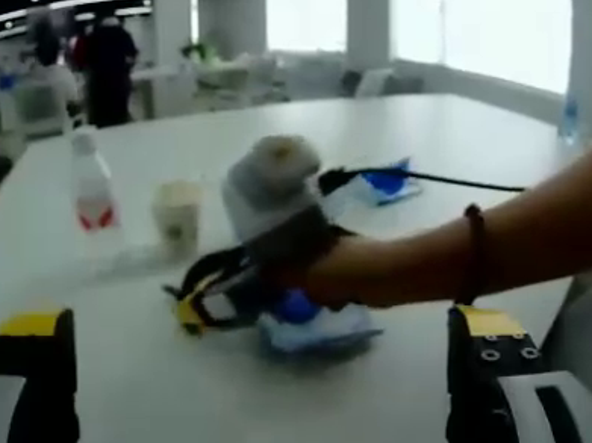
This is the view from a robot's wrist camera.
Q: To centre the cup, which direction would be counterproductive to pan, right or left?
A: right
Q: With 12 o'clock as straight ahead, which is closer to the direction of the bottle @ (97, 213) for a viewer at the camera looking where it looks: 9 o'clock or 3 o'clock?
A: 9 o'clock
